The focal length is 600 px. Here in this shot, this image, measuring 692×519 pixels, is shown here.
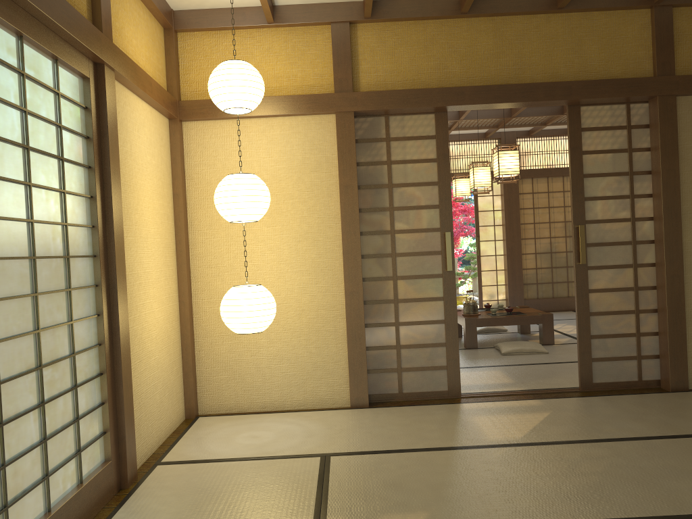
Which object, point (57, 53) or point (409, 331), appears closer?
point (57, 53)

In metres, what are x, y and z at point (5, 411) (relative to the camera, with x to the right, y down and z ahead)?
(-1.25, 0.56, 2.20)

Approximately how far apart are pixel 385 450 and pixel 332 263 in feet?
5.06

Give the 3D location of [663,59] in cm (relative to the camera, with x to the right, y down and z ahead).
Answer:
(238, -150, 449)

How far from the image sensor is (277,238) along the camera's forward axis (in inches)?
179

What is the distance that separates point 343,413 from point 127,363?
1719mm

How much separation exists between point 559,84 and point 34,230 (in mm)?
3700

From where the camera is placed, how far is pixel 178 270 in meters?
4.45

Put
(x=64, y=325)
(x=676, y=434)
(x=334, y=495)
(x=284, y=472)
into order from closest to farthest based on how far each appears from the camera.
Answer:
(x=64, y=325)
(x=334, y=495)
(x=284, y=472)
(x=676, y=434)

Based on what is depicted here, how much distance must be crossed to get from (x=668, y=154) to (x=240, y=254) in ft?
10.8

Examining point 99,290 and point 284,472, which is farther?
point 284,472

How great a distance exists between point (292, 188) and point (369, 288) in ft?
3.22

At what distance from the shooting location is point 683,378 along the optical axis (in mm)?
4524

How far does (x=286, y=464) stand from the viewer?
11.0 feet

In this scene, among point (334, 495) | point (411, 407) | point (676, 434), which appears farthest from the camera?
point (411, 407)

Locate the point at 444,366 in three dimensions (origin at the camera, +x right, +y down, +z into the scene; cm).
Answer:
(77, 84, 469)

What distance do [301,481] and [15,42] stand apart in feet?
7.87

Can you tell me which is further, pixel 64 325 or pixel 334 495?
pixel 334 495

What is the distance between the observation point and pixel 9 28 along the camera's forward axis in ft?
7.69

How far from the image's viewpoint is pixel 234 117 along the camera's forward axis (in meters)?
4.48

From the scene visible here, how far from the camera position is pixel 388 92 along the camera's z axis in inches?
176

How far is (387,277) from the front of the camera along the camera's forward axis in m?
4.68

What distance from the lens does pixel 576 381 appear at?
497cm
